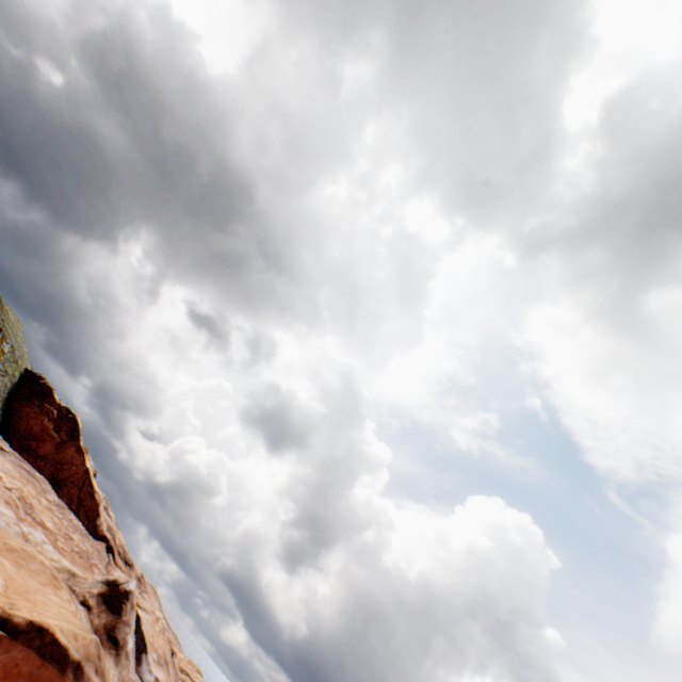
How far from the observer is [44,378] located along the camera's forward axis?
48.5m

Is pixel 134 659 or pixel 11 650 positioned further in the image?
pixel 134 659

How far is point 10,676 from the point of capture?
7.84m

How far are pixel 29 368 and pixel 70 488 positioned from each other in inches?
742

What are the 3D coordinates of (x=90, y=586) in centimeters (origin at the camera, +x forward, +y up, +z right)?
(2238, -1612, -1647)

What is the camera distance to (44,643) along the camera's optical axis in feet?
27.9

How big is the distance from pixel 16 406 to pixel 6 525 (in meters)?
38.7

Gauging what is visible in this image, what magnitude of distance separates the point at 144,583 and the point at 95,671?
57090mm

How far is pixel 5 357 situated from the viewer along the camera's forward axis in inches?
1703

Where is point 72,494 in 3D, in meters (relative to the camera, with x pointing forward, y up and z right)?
(44.66, -20.17, -35.10)

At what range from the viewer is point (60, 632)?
9.33 metres

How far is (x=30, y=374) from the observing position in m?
47.9

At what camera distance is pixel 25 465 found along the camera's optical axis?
32.1 metres

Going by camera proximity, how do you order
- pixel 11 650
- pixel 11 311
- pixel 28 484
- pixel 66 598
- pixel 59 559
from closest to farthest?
pixel 11 650, pixel 66 598, pixel 59 559, pixel 28 484, pixel 11 311

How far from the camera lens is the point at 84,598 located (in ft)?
69.5

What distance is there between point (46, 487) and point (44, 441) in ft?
53.1

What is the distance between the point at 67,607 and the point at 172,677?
29.6 metres

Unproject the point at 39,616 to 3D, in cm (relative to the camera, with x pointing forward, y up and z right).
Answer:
(903, -730, -797)

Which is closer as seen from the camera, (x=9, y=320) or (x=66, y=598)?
(x=66, y=598)

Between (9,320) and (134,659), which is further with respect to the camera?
(9,320)

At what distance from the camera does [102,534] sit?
47.0 m

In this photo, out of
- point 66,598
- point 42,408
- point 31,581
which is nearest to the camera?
point 31,581

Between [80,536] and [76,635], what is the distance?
27794 mm
